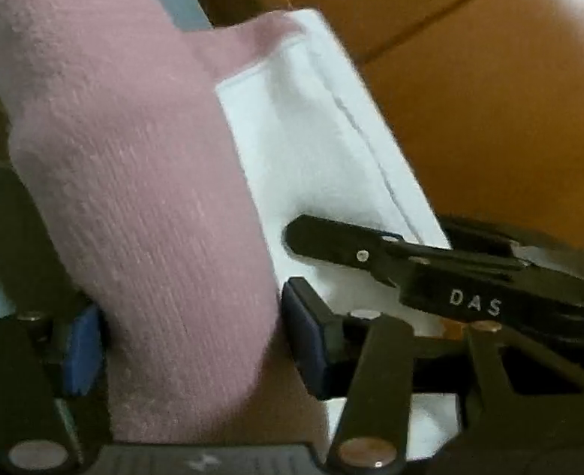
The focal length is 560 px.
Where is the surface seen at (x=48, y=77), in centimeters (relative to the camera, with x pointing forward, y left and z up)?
(11.6, 5.6, 3.6)

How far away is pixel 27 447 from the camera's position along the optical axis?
0.06 metres

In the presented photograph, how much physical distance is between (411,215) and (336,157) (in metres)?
0.04

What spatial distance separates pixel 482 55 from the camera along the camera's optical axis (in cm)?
44.7

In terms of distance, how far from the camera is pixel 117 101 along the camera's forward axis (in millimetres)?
117

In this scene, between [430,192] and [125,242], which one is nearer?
[125,242]

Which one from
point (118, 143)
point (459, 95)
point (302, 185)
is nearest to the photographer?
point (118, 143)

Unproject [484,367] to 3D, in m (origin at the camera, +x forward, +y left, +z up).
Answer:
(0.086, -0.032, -0.022)

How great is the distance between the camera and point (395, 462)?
0.215 ft

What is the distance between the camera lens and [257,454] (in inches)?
2.63

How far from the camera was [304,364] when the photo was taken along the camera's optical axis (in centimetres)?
12.2

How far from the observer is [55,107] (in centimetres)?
11.5

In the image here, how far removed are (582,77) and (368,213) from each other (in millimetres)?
322

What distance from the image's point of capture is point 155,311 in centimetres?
12.1

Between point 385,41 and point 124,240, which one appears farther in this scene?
point 385,41

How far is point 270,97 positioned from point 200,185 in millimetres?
142

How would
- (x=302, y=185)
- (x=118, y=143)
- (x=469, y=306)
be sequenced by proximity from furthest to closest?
(x=302, y=185), (x=469, y=306), (x=118, y=143)

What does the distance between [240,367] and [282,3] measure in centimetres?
40.3

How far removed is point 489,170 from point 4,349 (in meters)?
0.45

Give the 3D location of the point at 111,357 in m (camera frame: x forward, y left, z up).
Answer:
(0.128, 0.043, -0.030)

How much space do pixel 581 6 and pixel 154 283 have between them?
479mm

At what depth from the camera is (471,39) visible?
0.45 metres

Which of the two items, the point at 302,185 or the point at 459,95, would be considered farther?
the point at 459,95
